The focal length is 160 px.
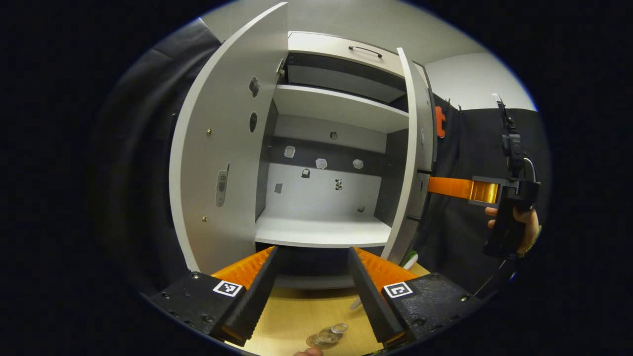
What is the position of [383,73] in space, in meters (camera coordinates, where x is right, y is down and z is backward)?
(0.218, -0.392, -0.361)

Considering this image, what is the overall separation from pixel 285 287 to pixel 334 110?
2.197 feet

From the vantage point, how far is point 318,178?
2.066 feet

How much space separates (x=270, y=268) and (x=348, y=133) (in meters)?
0.624

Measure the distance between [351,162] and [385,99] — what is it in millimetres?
375

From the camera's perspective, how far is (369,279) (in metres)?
0.083

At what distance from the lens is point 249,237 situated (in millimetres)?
310

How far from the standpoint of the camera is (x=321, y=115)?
1.804 ft

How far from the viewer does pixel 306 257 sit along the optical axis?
0.570 metres

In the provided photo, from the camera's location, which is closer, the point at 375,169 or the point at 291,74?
the point at 291,74

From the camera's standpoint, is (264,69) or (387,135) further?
(387,135)

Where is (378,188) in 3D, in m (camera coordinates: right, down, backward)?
(0.278, 0.037, -0.662)

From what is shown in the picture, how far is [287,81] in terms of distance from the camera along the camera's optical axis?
1.739ft

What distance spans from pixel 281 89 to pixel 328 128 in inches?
12.00

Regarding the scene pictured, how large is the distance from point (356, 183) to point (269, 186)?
0.359 meters

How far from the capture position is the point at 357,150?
0.633 m

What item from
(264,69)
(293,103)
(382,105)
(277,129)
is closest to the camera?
(264,69)

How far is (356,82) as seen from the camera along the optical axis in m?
0.476

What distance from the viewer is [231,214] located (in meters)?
0.209

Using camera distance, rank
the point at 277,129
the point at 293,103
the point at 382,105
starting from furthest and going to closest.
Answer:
1. the point at 277,129
2. the point at 293,103
3. the point at 382,105

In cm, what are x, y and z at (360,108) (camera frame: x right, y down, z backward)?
(13.5, -24.7, -41.1)

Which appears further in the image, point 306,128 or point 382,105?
point 306,128

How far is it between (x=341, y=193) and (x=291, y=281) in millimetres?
436
